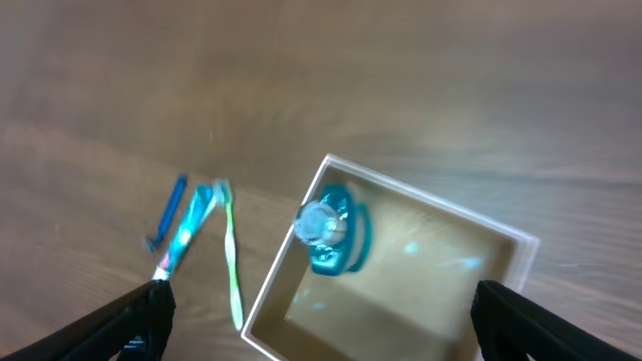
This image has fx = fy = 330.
Query: What is the true 3D distance from pixel <265, 337> to pixel <32, 112>? Report lengths in mm. Return JSON.
Result: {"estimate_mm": 644}
Query: Find the distance between pixel <212, 217> and pixel <270, 298>. Report lengths in mm. Return JSON.
Result: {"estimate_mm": 163}
Query: I want to know how far pixel <32, 112> is from the camera. Report lengths in mm. Return JSON.
Result: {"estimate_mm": 616}
